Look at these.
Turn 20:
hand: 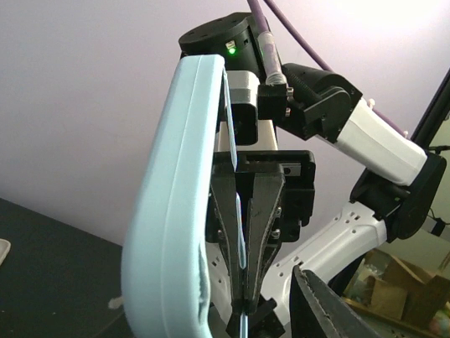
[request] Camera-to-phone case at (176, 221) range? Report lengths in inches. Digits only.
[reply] 2.1
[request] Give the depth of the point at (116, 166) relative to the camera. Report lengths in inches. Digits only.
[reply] 28.3
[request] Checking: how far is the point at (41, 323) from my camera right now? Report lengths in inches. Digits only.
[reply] 17.2
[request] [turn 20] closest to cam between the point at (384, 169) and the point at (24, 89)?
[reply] point at (384, 169)
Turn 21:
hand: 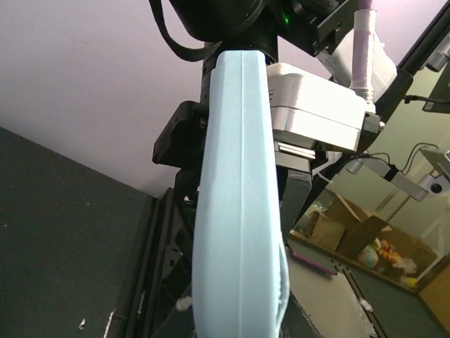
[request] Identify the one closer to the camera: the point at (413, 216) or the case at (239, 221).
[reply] case at (239, 221)
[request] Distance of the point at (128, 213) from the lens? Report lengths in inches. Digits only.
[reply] 23.9
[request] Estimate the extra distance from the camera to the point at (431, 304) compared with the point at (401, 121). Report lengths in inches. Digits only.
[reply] 28.6
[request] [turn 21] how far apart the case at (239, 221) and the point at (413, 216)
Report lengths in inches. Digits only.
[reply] 136.8
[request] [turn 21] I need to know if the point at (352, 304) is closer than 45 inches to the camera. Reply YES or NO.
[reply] YES
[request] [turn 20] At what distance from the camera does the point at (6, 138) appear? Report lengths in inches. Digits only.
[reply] 27.8
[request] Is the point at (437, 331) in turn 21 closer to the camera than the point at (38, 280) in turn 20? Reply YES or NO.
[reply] NO
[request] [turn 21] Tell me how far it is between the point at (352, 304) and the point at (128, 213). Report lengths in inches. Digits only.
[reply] 22.4
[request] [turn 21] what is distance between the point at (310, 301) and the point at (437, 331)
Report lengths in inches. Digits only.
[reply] 120.5
